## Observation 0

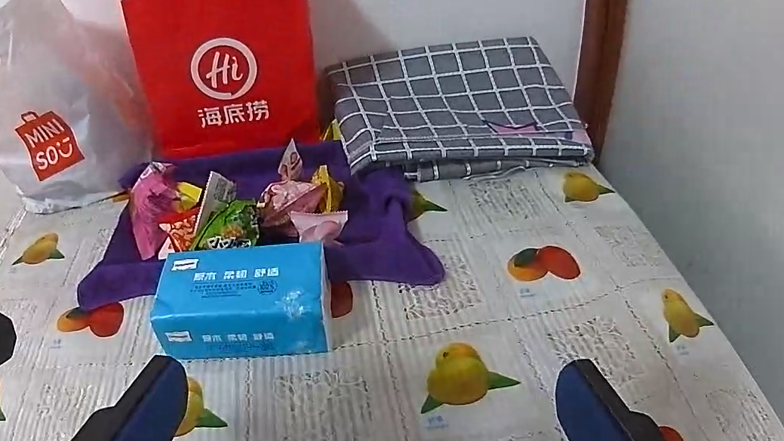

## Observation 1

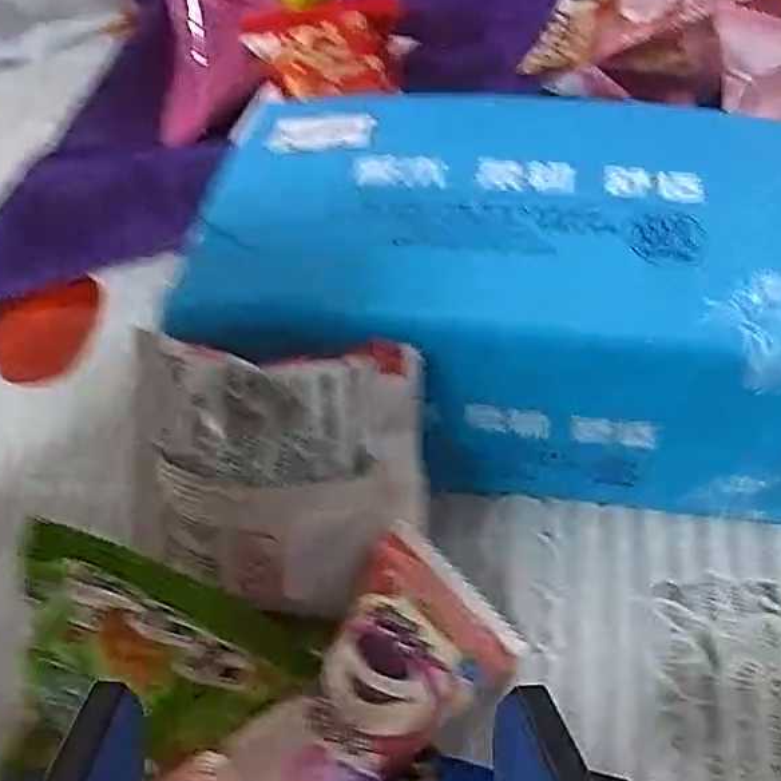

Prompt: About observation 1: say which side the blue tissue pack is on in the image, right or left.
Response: right

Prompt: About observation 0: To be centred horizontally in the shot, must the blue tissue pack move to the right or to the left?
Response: right

